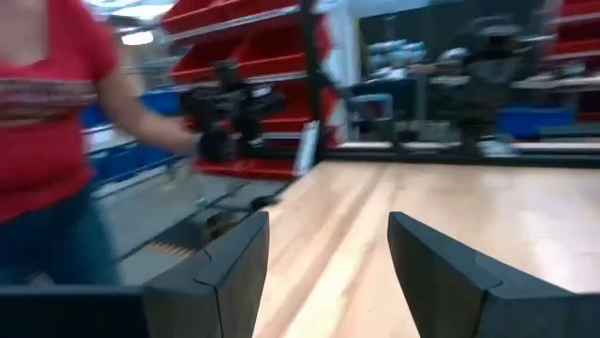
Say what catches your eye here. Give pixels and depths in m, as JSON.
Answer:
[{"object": "red shirt", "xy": [47, 112], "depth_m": 0.576}]

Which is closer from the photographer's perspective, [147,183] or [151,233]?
[151,233]

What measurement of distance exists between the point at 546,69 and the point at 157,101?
10.165 ft

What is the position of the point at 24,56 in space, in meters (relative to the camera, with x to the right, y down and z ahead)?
(-0.492, -0.204, 0.535)

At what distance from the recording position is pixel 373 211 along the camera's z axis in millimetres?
524

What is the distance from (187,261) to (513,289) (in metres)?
0.067

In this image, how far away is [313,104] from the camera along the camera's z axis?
800 millimetres

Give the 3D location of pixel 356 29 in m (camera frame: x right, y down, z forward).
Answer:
(0.819, -2.088, 4.449)

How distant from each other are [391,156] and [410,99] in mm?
2181

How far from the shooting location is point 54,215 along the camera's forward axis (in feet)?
2.173

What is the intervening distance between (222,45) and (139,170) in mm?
1642

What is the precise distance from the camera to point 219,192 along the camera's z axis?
9.862ft

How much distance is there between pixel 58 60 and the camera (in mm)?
578

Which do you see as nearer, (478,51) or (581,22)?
(478,51)

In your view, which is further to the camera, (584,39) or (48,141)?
(584,39)

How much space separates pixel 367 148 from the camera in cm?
82.2

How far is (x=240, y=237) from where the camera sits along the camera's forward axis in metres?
0.081

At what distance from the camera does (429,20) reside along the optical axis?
4.097 meters
